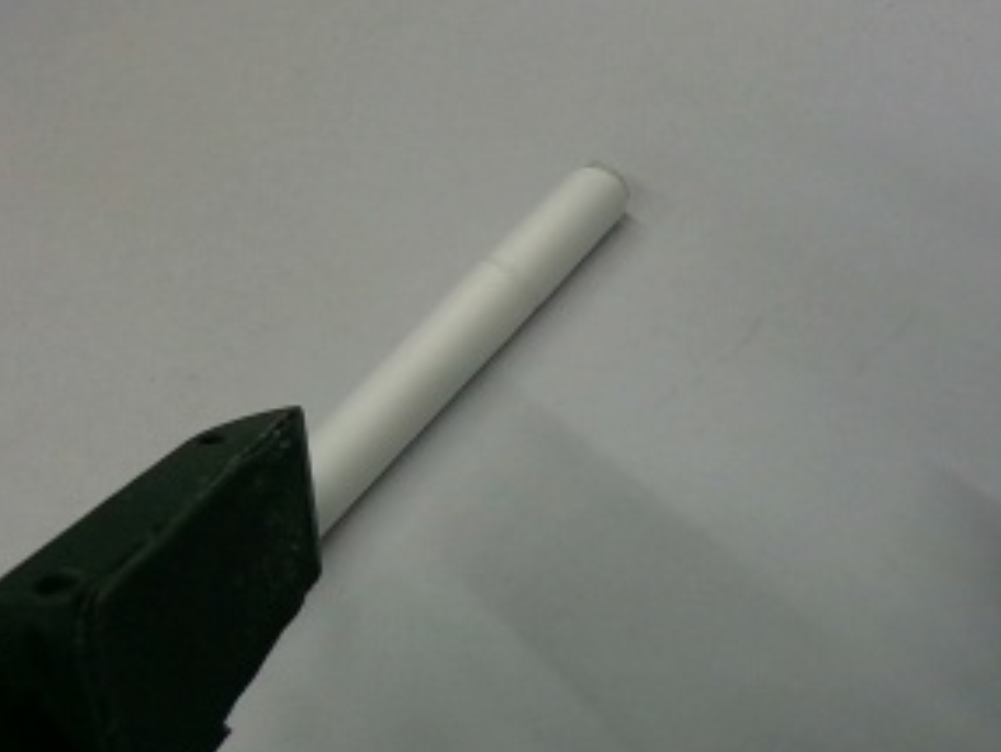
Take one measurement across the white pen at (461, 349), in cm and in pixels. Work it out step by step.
Actual span ≈ 1.3 cm
Endpoints: (427, 317), (481, 368)
Span in the image = √((481 - 427)² + (368 - 317)²) = 74 px
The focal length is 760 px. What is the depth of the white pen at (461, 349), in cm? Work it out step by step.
Distance = focal length × actual span / span in the image = 760 × 1.3 / 74 = 13.4 cm
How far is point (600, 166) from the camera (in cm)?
15.5
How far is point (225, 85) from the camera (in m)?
0.190
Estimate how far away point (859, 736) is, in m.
0.099
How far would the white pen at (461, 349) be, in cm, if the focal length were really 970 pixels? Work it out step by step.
Distance = focal length × actual span / span in the image = 970 × 1.3 / 74 = 17.0 cm
